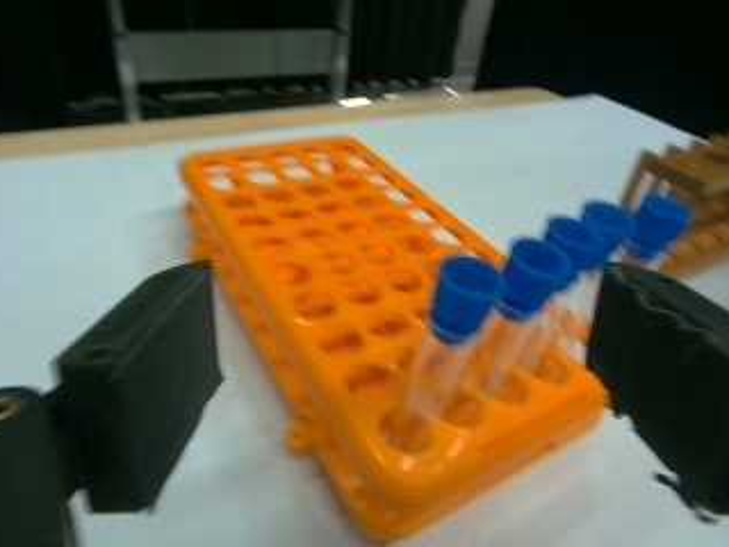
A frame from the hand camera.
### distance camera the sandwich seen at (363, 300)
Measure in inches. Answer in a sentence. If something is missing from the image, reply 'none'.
none

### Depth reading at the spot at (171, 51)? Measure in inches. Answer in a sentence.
From the viewpoint of this photo, the spot at (171, 51) is 62.2 inches away.

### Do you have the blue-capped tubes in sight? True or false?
true

